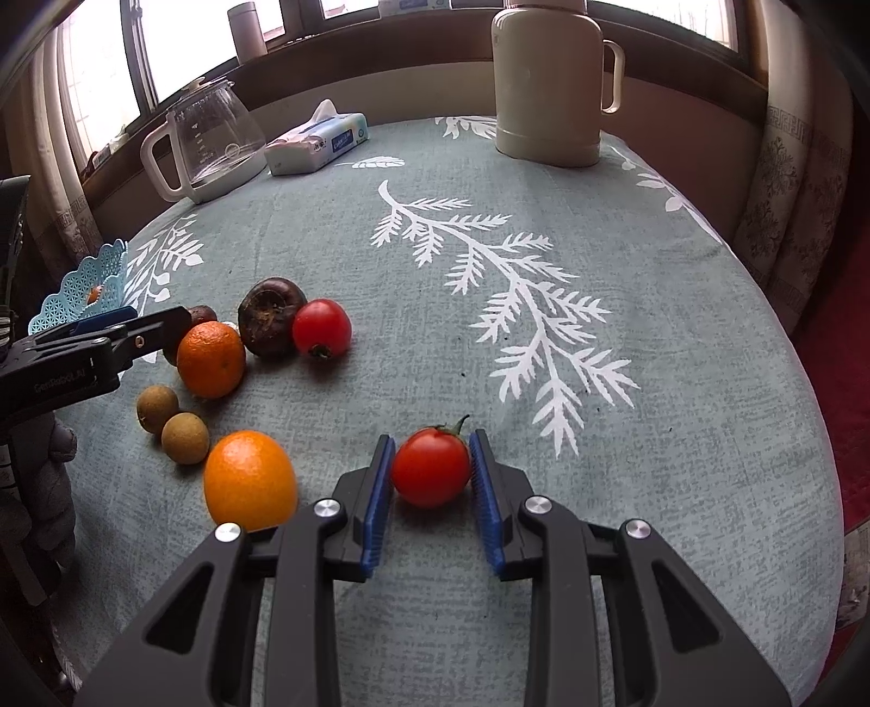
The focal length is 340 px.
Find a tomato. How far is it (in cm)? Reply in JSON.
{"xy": [430, 473], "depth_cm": 10.0}
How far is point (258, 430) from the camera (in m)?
0.139
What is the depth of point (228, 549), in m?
0.057
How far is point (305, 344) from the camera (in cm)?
14.7
